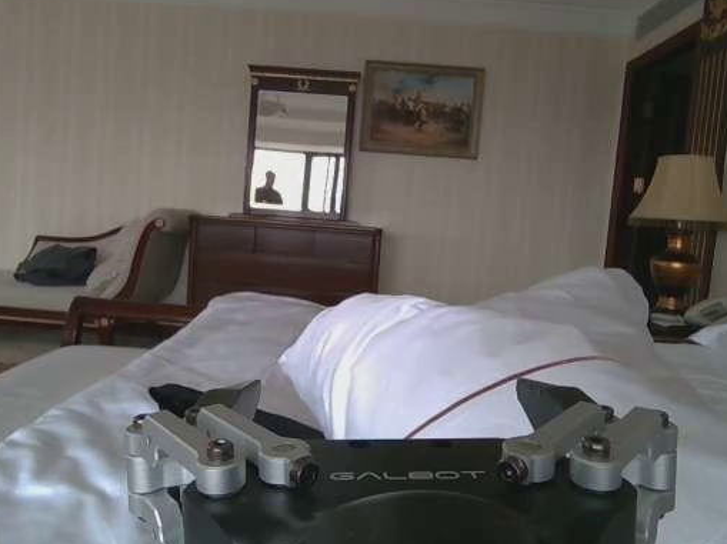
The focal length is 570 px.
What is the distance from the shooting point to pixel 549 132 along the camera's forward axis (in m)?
3.761

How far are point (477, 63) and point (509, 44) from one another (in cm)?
24.1

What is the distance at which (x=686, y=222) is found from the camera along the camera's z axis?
242.3 cm

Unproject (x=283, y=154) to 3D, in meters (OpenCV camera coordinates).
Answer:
(-0.533, -0.780, 3.726)

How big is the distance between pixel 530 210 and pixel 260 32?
2.168m

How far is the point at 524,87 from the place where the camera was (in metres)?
3.731

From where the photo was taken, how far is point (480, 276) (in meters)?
3.850

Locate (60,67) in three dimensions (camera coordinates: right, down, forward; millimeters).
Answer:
(-2034, -1372, 3707)

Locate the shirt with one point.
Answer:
[193, 399]

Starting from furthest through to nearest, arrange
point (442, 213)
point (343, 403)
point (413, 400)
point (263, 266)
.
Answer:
1. point (442, 213)
2. point (263, 266)
3. point (343, 403)
4. point (413, 400)

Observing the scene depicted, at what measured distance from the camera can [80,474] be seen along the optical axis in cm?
60.7

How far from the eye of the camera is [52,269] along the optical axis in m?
3.242

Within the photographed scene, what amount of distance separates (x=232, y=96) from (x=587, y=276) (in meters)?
3.050

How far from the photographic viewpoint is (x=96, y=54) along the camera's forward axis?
3.701 m

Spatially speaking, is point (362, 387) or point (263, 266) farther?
point (263, 266)

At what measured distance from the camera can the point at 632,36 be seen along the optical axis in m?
3.646

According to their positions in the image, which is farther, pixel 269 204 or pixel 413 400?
pixel 269 204

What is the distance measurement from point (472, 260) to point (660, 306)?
1.438 meters
